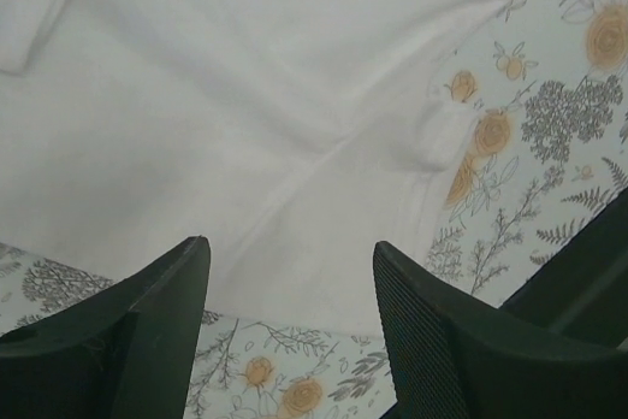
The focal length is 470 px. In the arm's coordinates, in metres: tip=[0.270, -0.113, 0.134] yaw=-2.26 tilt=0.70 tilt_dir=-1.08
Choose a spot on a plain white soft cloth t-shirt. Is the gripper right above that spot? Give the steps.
Plain white soft cloth t-shirt: pixel (224, 88)
Going straight down, the gripper lands at: (223, 174)
Gap right in the picture ≈ 0.002 m
Gap up in the picture ≈ 0.047 m
Picture right, in the arm's axes = (cos(yaw), sin(yaw)) = (cos(-2.26), sin(-2.26)) = (-0.636, -0.772)
Picture up, in the arm's axes = (-sin(yaw), cos(yaw)) = (0.772, -0.636)
Move = gap right × picture right + gap up × picture up = 0.002 × (-0.636, -0.772) + 0.047 × (0.772, -0.636) = (0.035, -0.031) m
Target = tip + move = (0.270, -0.113) + (0.035, -0.031) = (0.305, -0.144) m
Distance to move = √(0.035² + (-0.031)²) = 0.047 m
Lined up (within 0.02 m)? 0.047 ≥ 0.02, so no
